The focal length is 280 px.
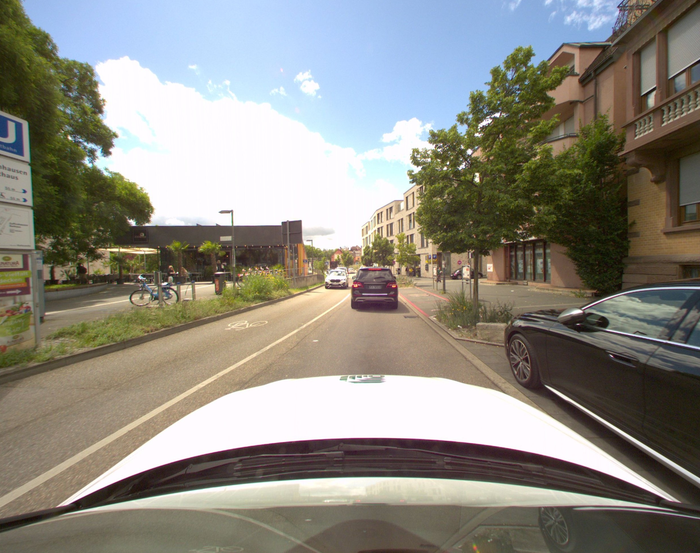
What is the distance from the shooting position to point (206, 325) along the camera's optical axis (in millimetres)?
8234

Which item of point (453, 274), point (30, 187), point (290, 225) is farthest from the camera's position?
point (453, 274)

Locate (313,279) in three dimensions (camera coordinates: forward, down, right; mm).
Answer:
(26779, 320, -3452)

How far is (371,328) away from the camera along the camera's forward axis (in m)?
7.52

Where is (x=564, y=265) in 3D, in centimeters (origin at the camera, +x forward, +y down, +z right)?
(1431, -56, 1142)

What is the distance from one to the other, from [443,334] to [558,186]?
3.84m

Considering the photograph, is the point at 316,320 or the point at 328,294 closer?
the point at 316,320

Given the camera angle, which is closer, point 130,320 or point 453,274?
point 130,320

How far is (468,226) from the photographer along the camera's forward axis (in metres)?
6.82

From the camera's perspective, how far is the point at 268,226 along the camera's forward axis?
22.6m

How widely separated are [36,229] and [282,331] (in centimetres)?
495

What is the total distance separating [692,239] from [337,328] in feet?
33.8

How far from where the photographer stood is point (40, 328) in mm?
5097

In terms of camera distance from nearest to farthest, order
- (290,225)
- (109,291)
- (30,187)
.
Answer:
(30,187) → (109,291) → (290,225)

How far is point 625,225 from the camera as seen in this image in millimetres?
9401

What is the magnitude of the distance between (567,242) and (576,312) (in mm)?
11302

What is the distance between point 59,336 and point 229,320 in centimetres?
367

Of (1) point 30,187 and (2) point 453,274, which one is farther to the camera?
(2) point 453,274

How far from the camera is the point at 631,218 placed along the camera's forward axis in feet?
30.5

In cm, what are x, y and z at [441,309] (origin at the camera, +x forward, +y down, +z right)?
(797, 94, 268)

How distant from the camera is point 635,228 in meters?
9.19

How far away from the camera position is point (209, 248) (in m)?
21.2

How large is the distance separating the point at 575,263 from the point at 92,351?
15587 millimetres
